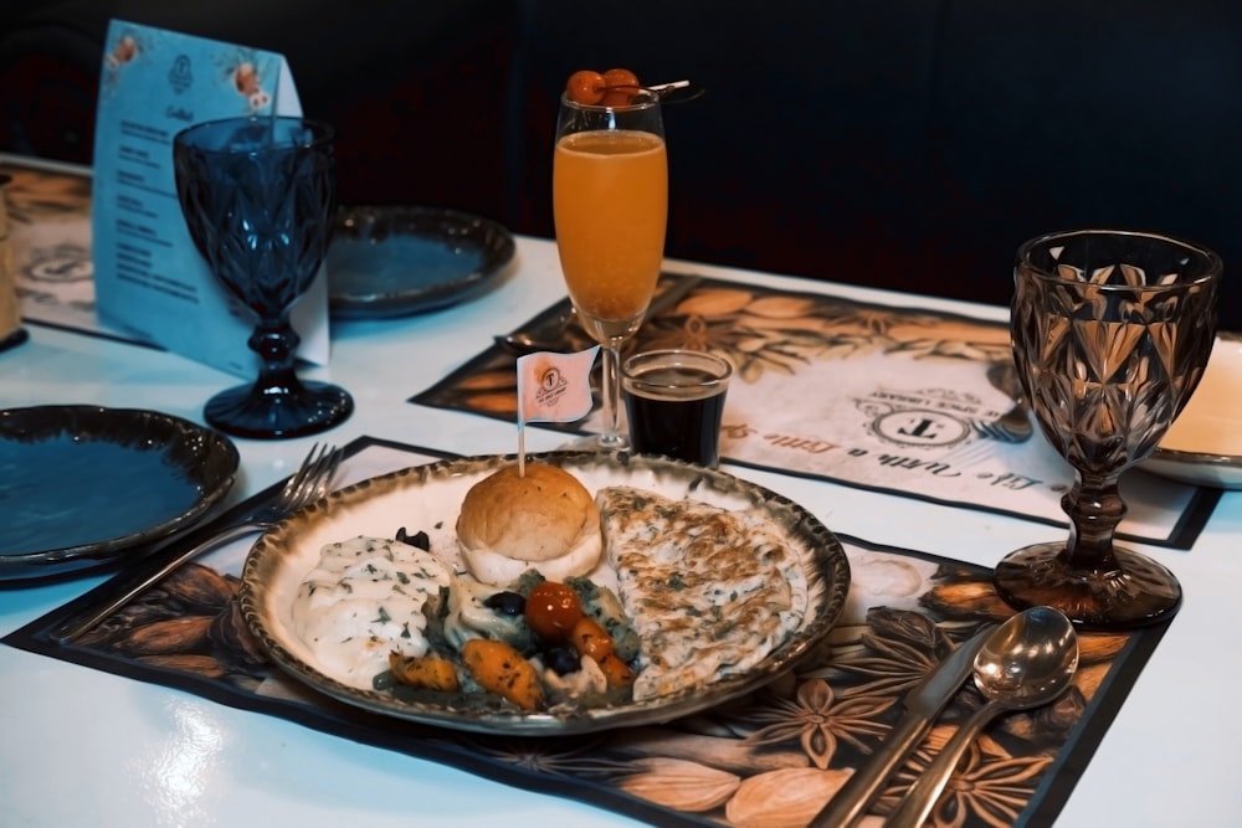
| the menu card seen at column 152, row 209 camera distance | 127cm. |
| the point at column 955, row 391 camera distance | 118cm. |
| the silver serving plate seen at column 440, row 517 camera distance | 102cm. |
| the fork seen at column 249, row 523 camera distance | 104cm. |
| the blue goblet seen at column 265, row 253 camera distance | 115cm. |
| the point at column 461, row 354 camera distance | 125cm. |
